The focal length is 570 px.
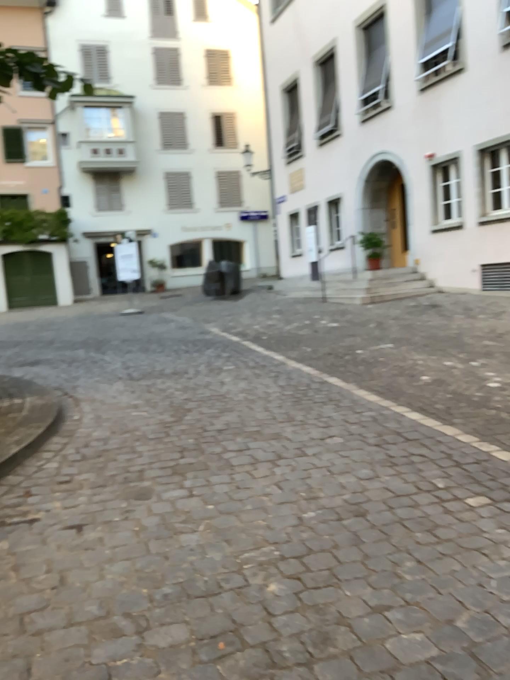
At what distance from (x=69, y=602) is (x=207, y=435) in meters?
2.10

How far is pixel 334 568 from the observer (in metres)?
2.42

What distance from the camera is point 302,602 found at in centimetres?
219

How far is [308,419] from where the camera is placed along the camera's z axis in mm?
4637

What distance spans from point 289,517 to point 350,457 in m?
1.00

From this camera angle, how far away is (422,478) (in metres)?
3.41

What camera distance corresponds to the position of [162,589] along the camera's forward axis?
2.28 m

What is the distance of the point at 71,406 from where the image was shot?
16.3 feet

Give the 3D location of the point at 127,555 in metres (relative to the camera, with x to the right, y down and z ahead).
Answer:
(-0.56, 0.99, 2.54)

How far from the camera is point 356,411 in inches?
191

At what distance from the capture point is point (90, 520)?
9.44ft

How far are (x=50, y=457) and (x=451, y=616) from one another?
2673 millimetres

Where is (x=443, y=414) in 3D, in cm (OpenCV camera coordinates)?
(157, 68, 472)

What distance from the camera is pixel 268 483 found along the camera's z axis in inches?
131

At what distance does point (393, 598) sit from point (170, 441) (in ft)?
7.36

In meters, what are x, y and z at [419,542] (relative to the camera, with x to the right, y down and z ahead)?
(0.77, 0.97, 2.65)

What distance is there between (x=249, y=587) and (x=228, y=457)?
1517 mm
